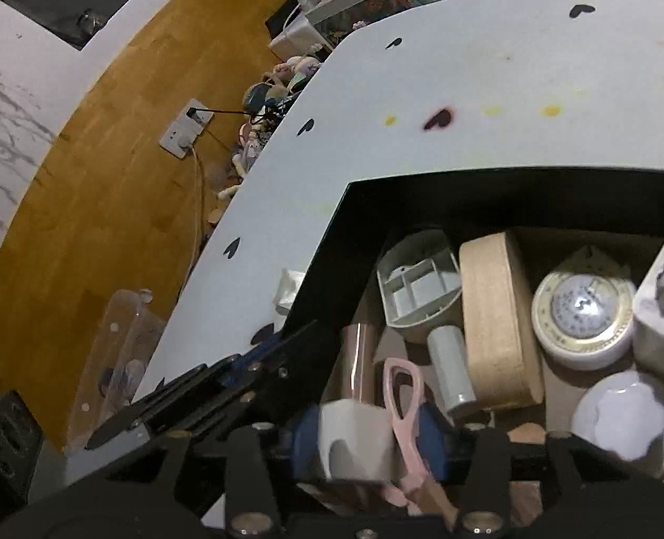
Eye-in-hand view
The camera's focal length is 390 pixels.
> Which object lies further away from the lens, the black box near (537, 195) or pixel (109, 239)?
pixel (109, 239)
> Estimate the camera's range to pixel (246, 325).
0.342 m
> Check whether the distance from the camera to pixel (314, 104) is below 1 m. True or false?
true
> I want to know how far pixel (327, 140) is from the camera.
0.415 m
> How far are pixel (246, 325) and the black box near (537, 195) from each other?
0.264 m
